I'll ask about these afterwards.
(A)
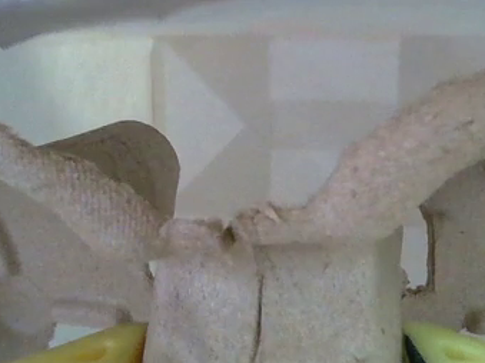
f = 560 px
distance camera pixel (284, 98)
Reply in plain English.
Pixel (284, 98) appears at a camera distance of 26.5 centimetres.

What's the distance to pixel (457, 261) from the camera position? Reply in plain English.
The depth of pixel (457, 261) is 10.0 centimetres.

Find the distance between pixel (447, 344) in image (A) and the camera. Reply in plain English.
Pixel (447, 344) in image (A) sits 8.0 centimetres from the camera.

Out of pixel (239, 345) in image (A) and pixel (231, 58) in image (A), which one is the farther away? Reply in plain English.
Out of pixel (239, 345) in image (A) and pixel (231, 58) in image (A), the one further from the camera is pixel (231, 58) in image (A).

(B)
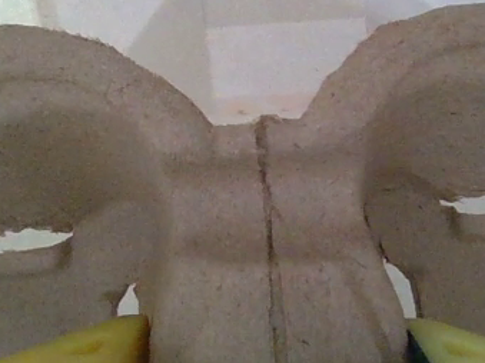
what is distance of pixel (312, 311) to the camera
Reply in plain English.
In camera coordinates, pixel (312, 311) has a depth of 7.2 centimetres.

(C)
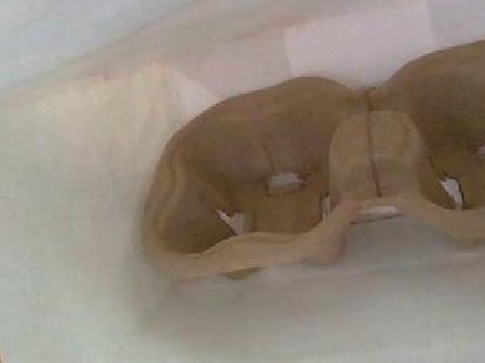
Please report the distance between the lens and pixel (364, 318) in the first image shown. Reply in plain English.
The depth of pixel (364, 318) in the first image shown is 7.3 centimetres.

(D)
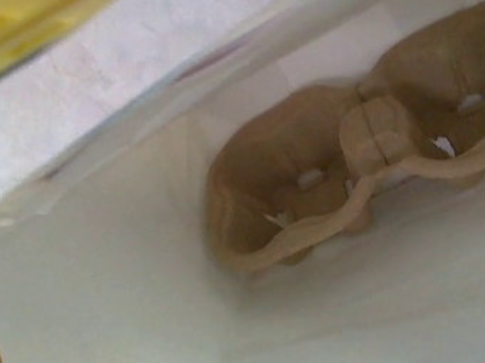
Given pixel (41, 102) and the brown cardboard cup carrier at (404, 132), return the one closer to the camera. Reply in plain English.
The nearer to the camera, of pixel (41, 102) and the brown cardboard cup carrier at (404, 132), is the brown cardboard cup carrier at (404, 132).

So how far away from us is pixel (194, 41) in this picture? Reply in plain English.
The scene depth at pixel (194, 41) is 45.0 centimetres.

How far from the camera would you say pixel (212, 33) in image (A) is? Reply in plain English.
Pixel (212, 33) in image (A) has a depth from the camera of 27.5 centimetres.

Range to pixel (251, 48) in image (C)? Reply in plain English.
Pixel (251, 48) in image (C) has a depth from the camera of 34.6 centimetres.

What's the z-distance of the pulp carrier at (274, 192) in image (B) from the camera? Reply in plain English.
The z-distance from the camera to the pulp carrier at (274, 192) in image (B) is 7.6 centimetres.

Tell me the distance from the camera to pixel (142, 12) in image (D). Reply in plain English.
Looking through the camera, pixel (142, 12) in image (D) is about 48.5 centimetres away.

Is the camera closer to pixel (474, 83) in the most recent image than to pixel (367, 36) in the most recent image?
Yes.

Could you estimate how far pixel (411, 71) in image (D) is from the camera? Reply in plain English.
From the look of it, pixel (411, 71) in image (D) is 30.9 centimetres from the camera.

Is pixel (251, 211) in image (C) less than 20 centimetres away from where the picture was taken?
No.

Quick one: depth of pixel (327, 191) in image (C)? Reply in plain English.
Seen from the camera, pixel (327, 191) in image (C) lies at a depth of 31.1 centimetres.

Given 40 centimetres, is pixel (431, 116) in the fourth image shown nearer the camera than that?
Yes.

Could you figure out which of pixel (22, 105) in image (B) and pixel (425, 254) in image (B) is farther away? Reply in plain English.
Out of pixel (22, 105) in image (B) and pixel (425, 254) in image (B), the one further from the camera is pixel (425, 254) in image (B).

